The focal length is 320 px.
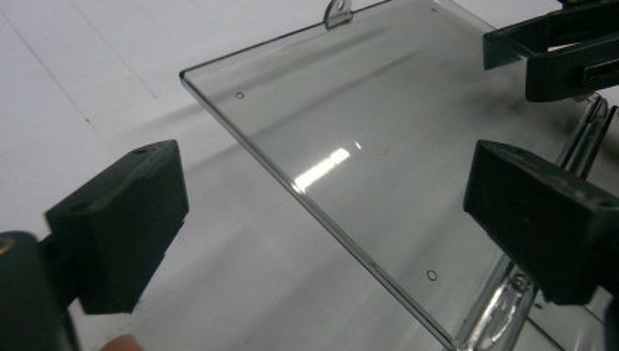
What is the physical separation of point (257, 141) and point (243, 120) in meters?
0.014

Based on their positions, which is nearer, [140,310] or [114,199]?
[114,199]

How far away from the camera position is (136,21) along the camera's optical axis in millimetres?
177

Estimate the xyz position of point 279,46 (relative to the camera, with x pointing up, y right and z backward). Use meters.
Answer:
(0.081, -0.019, -0.198)

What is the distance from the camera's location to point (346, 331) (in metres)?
0.114

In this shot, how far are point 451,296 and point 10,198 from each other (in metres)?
0.171

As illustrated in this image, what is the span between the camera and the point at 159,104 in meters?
0.149

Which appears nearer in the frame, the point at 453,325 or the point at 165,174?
the point at 165,174

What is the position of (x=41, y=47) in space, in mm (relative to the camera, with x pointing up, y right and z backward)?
(61, -127, -150)

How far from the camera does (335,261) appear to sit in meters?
0.128

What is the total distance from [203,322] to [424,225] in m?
0.103

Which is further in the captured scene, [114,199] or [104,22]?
[104,22]

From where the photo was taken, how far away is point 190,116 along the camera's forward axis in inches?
5.91

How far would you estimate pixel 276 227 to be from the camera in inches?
5.11

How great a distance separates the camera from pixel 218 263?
0.116m

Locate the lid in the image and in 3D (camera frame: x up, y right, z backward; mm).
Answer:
(349, 146), at (15, 21, -165)

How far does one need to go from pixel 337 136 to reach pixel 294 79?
46mm

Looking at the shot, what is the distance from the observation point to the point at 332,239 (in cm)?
13.3
